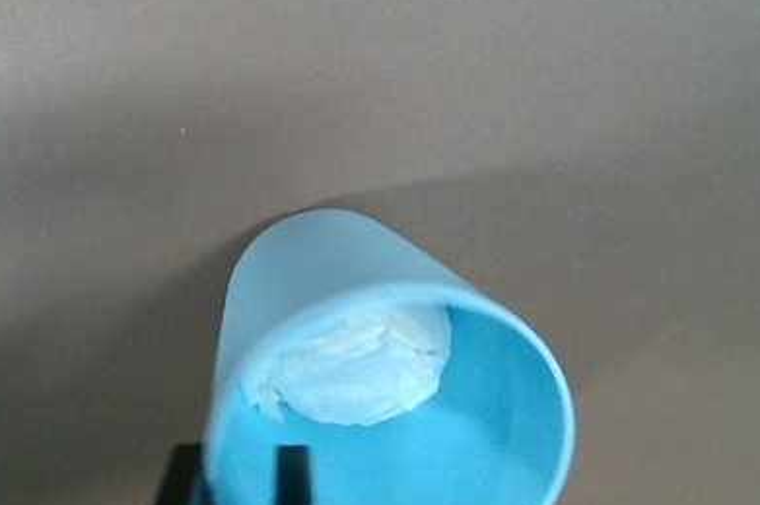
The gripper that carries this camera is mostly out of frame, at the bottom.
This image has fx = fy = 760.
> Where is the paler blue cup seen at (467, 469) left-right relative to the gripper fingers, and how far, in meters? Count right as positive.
0.050
